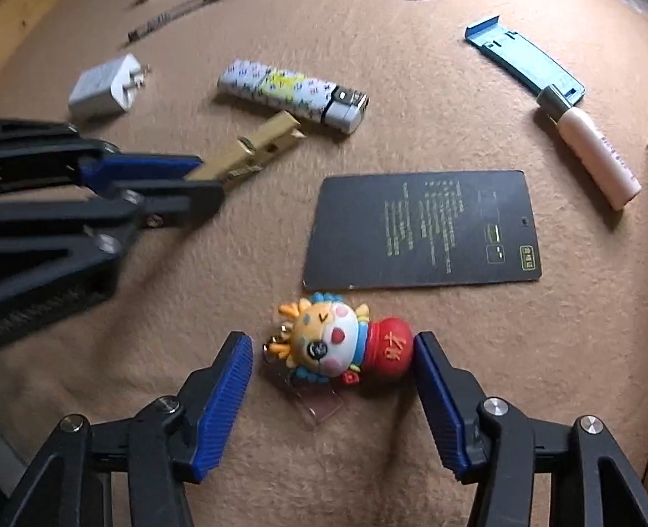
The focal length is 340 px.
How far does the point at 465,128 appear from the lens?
145mm

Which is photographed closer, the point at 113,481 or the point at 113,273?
the point at 113,273

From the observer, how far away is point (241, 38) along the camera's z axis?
7.16 inches

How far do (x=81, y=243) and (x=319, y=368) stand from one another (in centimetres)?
8.2

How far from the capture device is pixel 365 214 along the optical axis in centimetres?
13.9

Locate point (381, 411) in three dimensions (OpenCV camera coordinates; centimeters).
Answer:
(2.1, 5.5, 11.8)

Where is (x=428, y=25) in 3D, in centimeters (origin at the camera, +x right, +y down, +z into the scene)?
(6.5, -14.8, 16.8)

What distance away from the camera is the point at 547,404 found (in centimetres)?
10.9

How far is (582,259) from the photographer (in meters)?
0.122

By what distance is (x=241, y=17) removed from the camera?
19.0 centimetres

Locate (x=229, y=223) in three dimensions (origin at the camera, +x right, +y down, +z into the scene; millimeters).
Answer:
(-42, -17, 146)

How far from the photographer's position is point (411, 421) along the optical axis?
11.6 centimetres

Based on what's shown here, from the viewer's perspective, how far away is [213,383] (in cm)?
8.6

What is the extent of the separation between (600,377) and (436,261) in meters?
0.095

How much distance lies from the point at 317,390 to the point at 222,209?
88 millimetres

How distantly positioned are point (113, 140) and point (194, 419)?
0.181 meters

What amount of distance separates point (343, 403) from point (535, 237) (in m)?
0.105

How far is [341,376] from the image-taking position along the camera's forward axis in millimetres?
116

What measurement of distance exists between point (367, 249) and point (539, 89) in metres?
0.135

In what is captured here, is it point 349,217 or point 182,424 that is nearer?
point 182,424

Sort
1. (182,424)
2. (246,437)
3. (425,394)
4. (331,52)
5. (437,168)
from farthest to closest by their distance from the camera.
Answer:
(331,52)
(437,168)
(246,437)
(425,394)
(182,424)

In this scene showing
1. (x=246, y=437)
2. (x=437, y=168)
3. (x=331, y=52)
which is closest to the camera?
(x=246, y=437)

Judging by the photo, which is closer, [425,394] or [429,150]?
[425,394]
